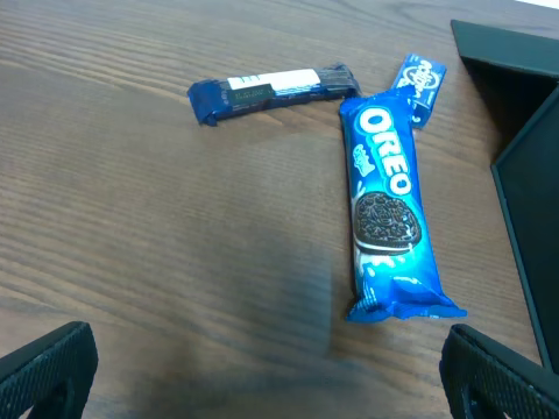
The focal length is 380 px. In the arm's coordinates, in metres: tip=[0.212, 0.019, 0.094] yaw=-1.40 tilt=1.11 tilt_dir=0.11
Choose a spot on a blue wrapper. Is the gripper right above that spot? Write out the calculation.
Blue wrapper: pixel (396, 275)
Going straight down, the gripper lands at: (238, 413)
Offset right in the picture ≈ 0.075 m
Offset up in the picture ≈ 0.059 m
Picture right, in the arm's axes = (cos(yaw), sin(yaw)) = (cos(-1.40), sin(-1.40)) = (0.170, -0.985)
Picture up, in the arm's axes = (-sin(yaw), cos(yaw)) = (0.985, 0.170)
Move = offset right * picture right + offset up * picture up = 0.075 * (0.170, -0.985) + 0.059 * (0.985, 0.170) = (0.071, -0.064) m
Target = tip + move = (0.212, 0.019) + (0.071, -0.064) = (0.283, -0.045) m
Distance to move = sqrt(0.071^2 + (-0.064)^2) = 0.096 m
Lined up (within 0.02 m)? 0.096 >= 0.02, so no
